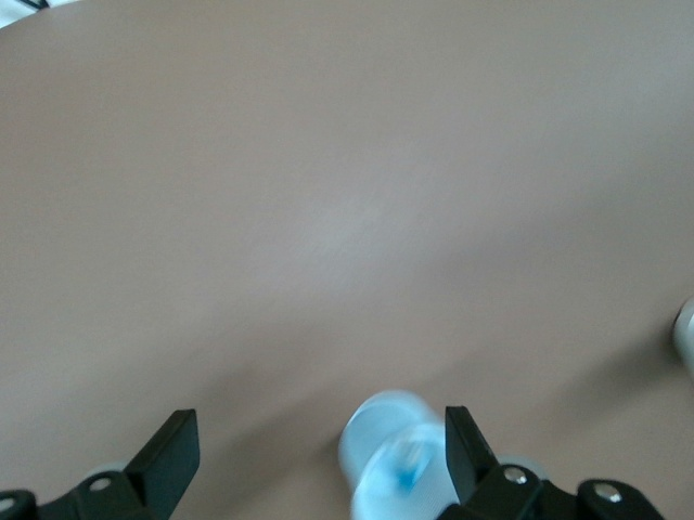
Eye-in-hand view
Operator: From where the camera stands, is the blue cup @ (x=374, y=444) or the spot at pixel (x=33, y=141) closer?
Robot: blue cup @ (x=374, y=444)
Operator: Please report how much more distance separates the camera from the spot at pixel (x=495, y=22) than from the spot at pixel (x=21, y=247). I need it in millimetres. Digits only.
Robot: 55
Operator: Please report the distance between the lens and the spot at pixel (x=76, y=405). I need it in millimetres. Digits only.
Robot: 341
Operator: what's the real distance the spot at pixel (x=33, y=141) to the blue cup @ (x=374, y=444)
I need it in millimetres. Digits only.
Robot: 365
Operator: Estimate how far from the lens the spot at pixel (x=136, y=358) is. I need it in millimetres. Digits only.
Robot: 348
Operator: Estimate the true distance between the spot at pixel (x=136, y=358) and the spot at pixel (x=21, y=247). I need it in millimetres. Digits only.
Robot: 130
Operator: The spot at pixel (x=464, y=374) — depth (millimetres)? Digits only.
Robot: 379
